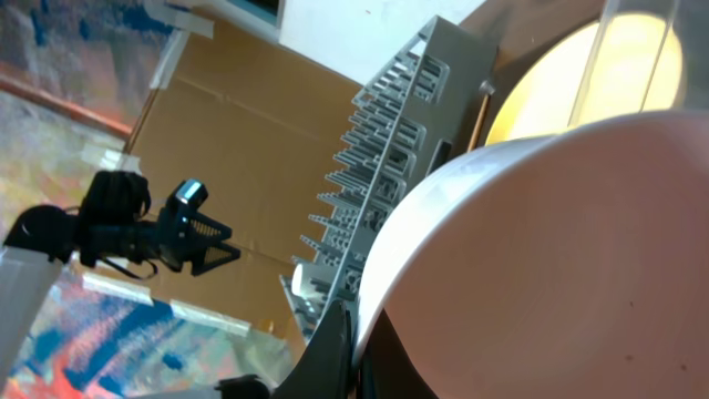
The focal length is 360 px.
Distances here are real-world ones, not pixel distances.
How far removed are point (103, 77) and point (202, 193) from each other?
70.9cm

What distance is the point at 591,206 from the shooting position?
0.12m

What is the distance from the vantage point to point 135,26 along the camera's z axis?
100.0 centimetres

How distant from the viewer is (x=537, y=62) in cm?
39.6

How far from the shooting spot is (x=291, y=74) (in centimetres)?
108.6

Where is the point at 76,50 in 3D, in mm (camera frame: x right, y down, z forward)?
(-751, -404, 974)

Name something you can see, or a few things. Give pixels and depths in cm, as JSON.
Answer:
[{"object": "bowl", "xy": [554, 255], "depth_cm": 12.5}]

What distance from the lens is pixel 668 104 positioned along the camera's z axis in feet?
0.73

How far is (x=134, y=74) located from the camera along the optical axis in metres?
1.01

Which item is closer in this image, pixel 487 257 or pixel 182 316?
pixel 487 257

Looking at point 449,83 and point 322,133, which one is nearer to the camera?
point 449,83

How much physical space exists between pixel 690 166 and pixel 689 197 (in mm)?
13

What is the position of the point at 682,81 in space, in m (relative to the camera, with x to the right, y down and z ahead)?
(0.203, -0.071, 0.219)

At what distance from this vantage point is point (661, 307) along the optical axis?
4.68 inches

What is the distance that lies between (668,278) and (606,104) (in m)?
0.21

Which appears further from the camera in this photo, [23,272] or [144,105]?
[144,105]

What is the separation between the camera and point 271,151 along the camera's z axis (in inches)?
42.10

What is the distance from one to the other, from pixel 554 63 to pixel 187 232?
0.48m
